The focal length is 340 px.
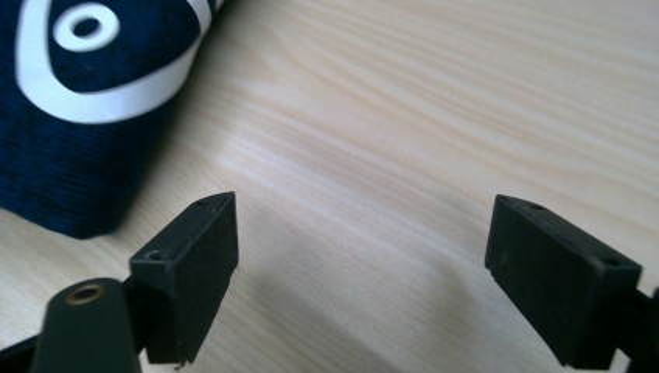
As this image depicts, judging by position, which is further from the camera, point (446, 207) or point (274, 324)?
point (446, 207)

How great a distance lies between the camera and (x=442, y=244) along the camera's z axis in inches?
4.91

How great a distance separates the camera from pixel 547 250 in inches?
2.88

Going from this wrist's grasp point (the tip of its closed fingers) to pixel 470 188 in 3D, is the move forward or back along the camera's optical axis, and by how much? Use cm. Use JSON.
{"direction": "forward", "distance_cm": 2.3}

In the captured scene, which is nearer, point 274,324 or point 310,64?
point 274,324

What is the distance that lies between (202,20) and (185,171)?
67 mm

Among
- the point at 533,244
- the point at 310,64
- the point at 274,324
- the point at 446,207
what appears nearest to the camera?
the point at 533,244

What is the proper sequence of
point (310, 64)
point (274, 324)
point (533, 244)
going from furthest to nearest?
point (310, 64) → point (274, 324) → point (533, 244)

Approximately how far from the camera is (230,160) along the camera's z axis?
0.139 m

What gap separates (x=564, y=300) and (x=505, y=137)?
0.095 meters

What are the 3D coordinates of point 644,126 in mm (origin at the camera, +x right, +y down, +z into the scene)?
(142, -27, 151)

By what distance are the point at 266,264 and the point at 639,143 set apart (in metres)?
0.167

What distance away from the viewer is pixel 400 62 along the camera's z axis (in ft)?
0.547

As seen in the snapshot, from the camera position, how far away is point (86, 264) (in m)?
0.118

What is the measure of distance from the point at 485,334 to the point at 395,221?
4.8 centimetres

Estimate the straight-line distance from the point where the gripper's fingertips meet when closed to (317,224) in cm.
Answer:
2.1

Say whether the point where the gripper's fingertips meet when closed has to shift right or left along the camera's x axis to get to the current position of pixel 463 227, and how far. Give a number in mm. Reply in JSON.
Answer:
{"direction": "right", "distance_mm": 42}

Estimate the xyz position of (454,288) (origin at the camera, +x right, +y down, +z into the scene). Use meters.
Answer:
(0.044, 0.036, 0.118)

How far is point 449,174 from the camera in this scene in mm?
138

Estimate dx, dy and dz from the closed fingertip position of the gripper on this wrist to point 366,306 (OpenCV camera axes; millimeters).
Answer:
(4, 34, 2)

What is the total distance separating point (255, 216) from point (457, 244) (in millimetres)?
76

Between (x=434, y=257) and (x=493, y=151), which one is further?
(x=493, y=151)

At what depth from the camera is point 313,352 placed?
0.353 ft

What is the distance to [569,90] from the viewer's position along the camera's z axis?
6.32 inches

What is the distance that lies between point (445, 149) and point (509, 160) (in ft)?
0.088

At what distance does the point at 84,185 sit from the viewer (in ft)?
0.379

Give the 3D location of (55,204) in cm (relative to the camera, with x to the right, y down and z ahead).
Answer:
(-9.2, 0.6, 11.3)
